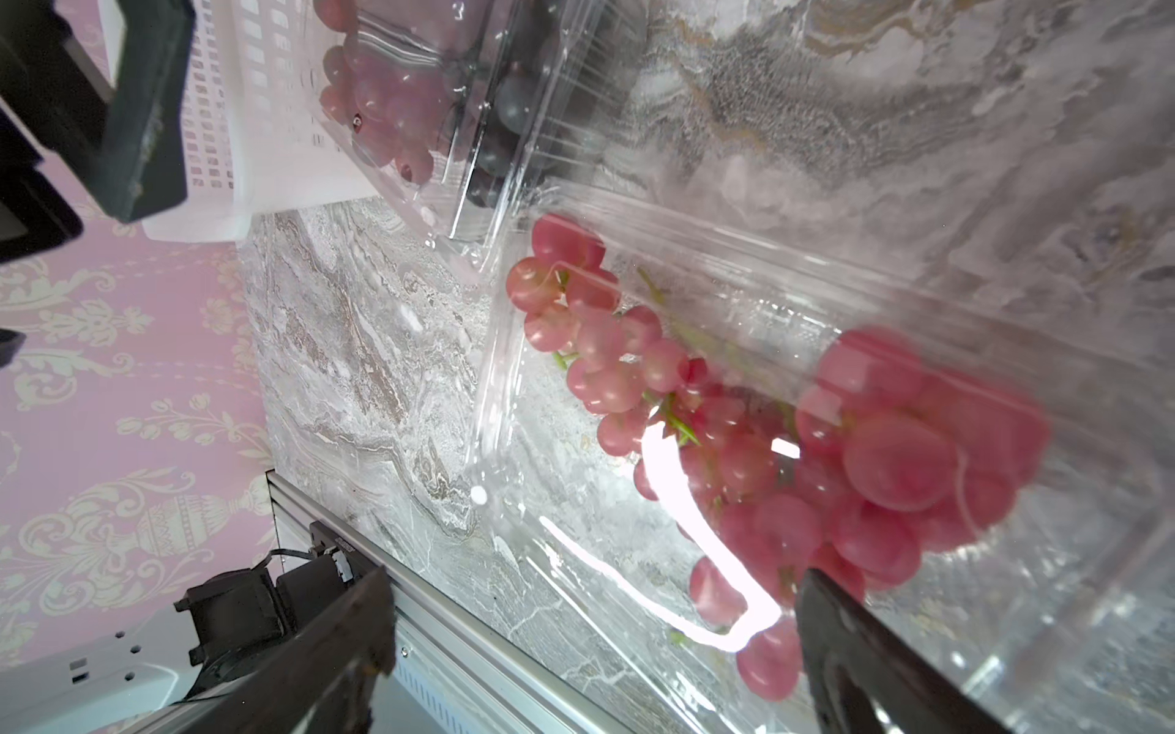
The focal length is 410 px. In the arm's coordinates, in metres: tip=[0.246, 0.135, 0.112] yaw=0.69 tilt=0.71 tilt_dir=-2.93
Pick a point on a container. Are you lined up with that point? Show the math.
Container: at (1010, 533)
Where the gripper would land if lowered straight down: (703, 487)
Error right in the picture ≈ 0.084 m
Error up in the picture ≈ -0.005 m
Picture right, in the arm's axes = (cos(yaw), sin(yaw)) = (cos(0.69), sin(0.69)) = (0.771, 0.637)
Picture up, in the arm's axes = (-sin(yaw), cos(yaw)) = (-0.637, 0.771)
Move = error right × picture right + error up × picture up = 0.084 × (0.771, 0.637) + (-0.005) × (-0.637, 0.771) = (0.068, 0.050) m
New position = tip + move = (0.246, 0.135) + (0.068, 0.050) = (0.314, 0.185) m
Length of the move = √(0.068² + 0.050²) = 0.084 m
Lined up (within 0.02 m)? 0.084 ≥ 0.02, so no
